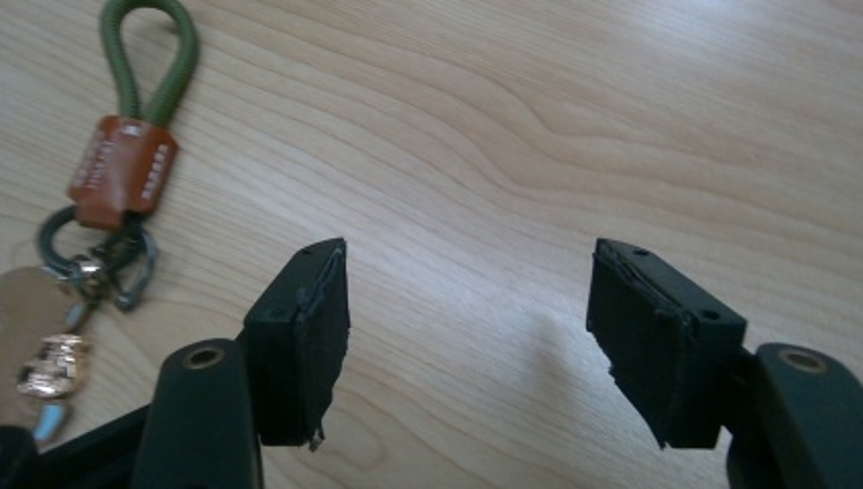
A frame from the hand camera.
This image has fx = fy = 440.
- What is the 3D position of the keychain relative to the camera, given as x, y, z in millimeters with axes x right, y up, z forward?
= -123, -16, 142
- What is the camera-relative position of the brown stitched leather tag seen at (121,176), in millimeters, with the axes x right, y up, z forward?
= -102, 22, 145
